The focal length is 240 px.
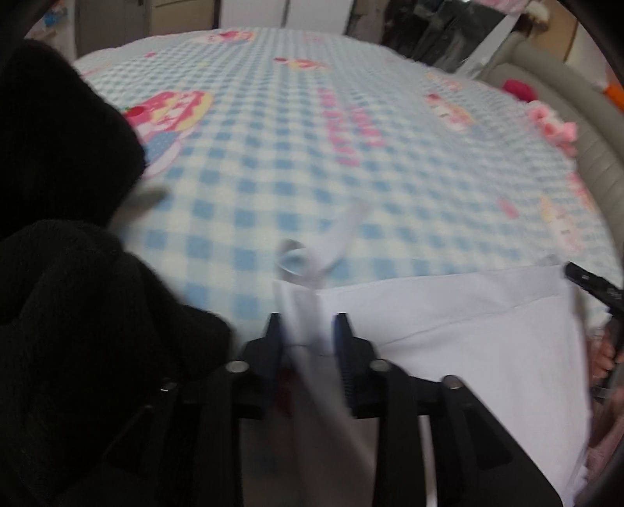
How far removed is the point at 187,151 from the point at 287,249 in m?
0.133

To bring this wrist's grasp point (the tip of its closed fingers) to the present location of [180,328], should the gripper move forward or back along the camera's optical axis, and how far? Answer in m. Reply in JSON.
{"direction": "back", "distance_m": 0.039}

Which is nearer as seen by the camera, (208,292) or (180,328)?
(180,328)

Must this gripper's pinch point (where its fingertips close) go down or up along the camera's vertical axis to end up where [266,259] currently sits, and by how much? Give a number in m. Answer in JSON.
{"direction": "up", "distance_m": 0.033}

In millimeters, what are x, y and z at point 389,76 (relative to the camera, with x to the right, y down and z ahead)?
(187, -406, 402)

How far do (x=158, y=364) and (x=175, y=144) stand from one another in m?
0.193

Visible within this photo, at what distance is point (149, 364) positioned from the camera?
0.071 meters

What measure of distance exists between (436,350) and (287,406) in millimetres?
95

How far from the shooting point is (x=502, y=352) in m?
0.126

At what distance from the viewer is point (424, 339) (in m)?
0.129

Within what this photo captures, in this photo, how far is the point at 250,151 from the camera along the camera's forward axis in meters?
0.191

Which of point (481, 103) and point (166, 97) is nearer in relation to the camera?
point (166, 97)

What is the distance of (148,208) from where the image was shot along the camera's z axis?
0.465ft

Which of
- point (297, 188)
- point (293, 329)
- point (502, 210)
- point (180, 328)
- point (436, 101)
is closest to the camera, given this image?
point (180, 328)

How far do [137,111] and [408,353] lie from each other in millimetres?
385

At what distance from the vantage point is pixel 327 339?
0.122 metres

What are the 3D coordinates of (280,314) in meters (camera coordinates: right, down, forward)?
(-0.013, 0.030, 0.123)

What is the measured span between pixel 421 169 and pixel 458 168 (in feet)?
0.253

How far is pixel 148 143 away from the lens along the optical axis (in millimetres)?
179

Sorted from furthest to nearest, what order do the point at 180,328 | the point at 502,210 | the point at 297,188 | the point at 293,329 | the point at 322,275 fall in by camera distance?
1. the point at 502,210
2. the point at 297,188
3. the point at 322,275
4. the point at 293,329
5. the point at 180,328

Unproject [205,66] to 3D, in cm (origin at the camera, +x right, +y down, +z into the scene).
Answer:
(-18.9, -35.8, 31.5)

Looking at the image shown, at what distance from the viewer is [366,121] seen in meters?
0.255

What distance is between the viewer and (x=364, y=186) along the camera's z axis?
0.189 metres

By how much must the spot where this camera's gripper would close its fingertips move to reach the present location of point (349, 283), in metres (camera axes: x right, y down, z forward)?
(0.026, -0.019, 0.010)

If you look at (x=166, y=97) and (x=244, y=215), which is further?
(x=166, y=97)

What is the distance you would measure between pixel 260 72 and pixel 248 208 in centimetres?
32.5

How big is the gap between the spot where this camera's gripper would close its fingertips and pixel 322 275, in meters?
0.028
